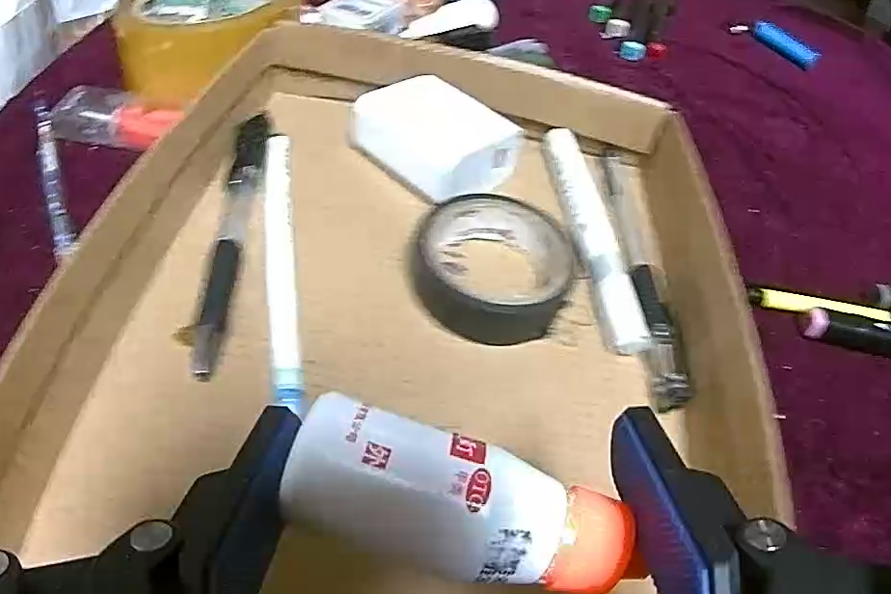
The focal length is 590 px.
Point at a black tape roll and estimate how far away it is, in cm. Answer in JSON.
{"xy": [470, 218], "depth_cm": 22.8}
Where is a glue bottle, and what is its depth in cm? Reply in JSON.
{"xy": [438, 501], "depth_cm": 9.5}
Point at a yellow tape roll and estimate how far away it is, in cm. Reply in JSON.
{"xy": [180, 27], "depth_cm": 24.8}
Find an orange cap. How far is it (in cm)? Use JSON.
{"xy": [593, 557], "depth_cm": 9.7}
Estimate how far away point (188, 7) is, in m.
0.303
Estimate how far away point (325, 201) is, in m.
0.237
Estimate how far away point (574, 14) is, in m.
0.450
